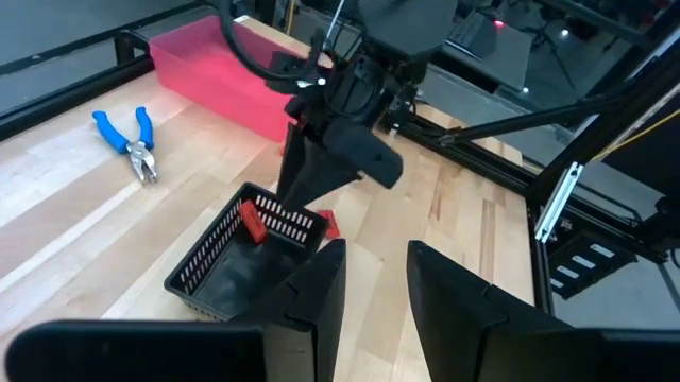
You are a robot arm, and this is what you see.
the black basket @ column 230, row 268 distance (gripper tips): 32 centimetres
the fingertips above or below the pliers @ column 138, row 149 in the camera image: below
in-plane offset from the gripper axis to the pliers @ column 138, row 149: left 28 centimetres, down 4 centimetres
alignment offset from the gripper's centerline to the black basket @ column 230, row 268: left 14 centimetres, down 16 centimetres
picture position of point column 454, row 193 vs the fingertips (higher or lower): higher
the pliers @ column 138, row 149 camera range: 45 centimetres
